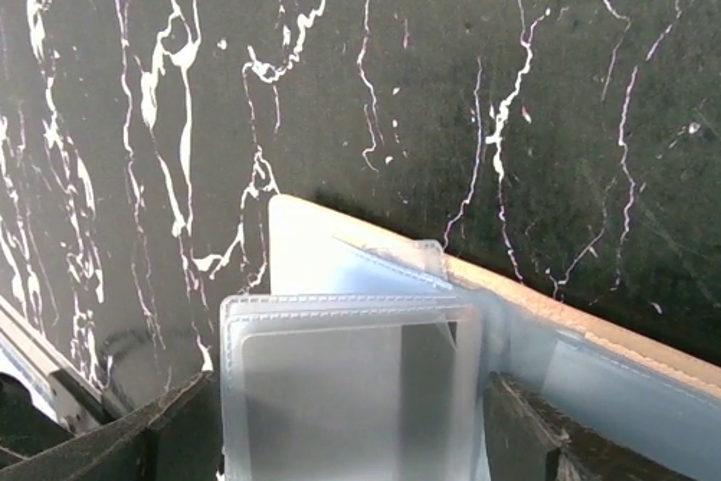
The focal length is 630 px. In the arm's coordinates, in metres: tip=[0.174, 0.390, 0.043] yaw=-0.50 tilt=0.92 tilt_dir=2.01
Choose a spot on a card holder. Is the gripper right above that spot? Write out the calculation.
Card holder: pixel (350, 370)
Spot straight below the gripper: (351, 385)
Gap right in the picture: about 0.006 m
Gap up in the picture: about 0.009 m
Picture right, in the arm's axes = (cos(yaw), sin(yaw)) = (cos(-0.50), sin(-0.50)) = (0.878, -0.479)
Picture up, in the arm's axes = (-sin(yaw), cos(yaw)) = (0.479, 0.878)
Move = gap right * picture right + gap up * picture up = 0.006 * (0.878, -0.479) + 0.009 * (0.479, 0.878) = (0.010, 0.005) m
New position = tip + move = (0.174, 0.390) + (0.010, 0.005) = (0.184, 0.395) m
Distance to move = sqrt(0.010^2 + 0.005^2) = 0.011 m
Lined up (within 0.02 m)? 0.011 < 0.02, so yes
